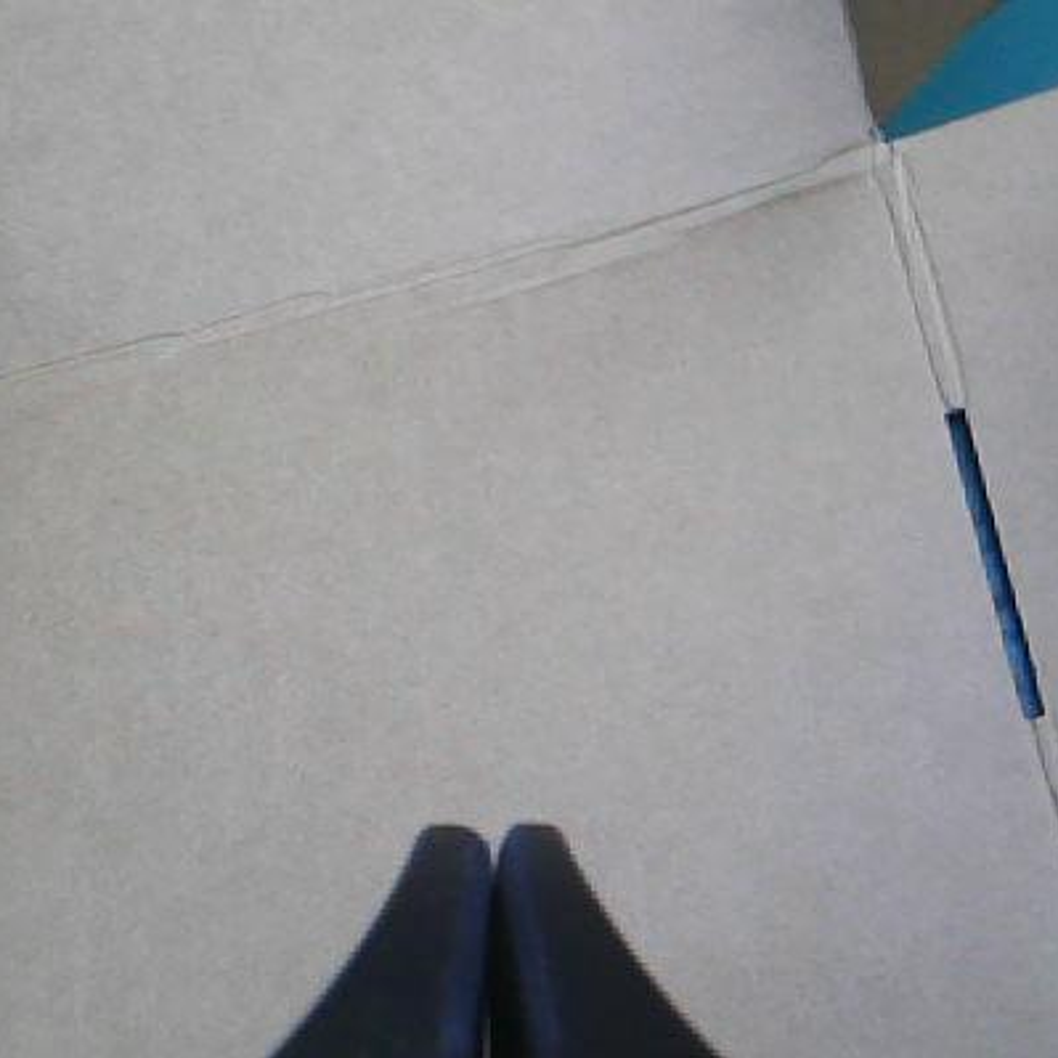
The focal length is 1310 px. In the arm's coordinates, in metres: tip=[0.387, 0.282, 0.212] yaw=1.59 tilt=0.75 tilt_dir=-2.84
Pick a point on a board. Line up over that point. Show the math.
Board: pixel (372, 531)
Going straight down, the gripper lands at: (651, 991)
Error right in the picture: about -0.056 m
Error up in the picture: about 0.092 m
Picture right, in the arm's axes = (cos(yaw), sin(yaw)) = (cos(1.59), sin(1.59)) = (-0.019, 1.000)
Picture up, in the arm's axes = (-sin(yaw), cos(yaw)) = (-1.000, -0.019)
Move = error right * picture right + error up * picture up = -0.056 * (-0.019, 1.000) + 0.092 * (-1.000, -0.019) = (-0.091, -0.058) m
New position = tip + move = (0.387, 0.282) + (-0.091, -0.058) = (0.296, 0.224) m
Length of the move = sqrt((-0.091)^2 + (-0.058)^2) = 0.108 m
Lined up before moving (within 0.02 m)? 0.108 >= 0.02, so no
